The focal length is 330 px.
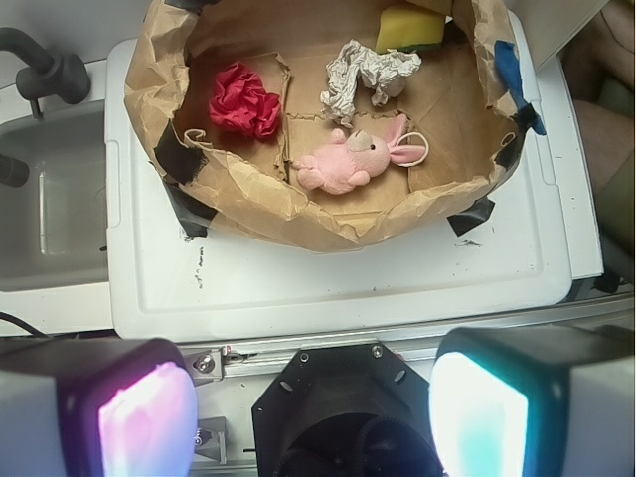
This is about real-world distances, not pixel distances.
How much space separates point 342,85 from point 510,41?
0.128m

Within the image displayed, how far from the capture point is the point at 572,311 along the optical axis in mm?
275

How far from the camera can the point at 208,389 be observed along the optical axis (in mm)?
305

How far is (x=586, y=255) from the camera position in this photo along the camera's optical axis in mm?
280

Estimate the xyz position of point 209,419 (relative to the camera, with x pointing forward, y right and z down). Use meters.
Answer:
(0.301, -0.088, 0.166)

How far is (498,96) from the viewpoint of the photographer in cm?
18.8

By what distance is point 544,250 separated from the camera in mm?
281

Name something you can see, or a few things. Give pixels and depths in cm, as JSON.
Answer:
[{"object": "grey sink", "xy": [50, 214], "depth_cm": 34.3}, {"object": "red paper", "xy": [244, 100], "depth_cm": 26.5}]

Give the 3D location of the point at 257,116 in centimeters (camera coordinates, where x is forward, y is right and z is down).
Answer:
(27.6, -3.8, -10.7)

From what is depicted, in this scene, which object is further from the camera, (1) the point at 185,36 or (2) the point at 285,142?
(2) the point at 285,142

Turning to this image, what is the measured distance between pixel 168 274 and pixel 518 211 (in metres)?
0.319

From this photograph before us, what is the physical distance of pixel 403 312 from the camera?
0.921ft

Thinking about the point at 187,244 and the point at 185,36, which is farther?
the point at 187,244

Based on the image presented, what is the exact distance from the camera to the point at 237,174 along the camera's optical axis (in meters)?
0.170

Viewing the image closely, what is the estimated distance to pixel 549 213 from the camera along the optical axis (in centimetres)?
28.5

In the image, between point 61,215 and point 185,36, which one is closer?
point 185,36

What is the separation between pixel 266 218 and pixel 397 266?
0.151m

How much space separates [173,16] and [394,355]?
0.292 meters
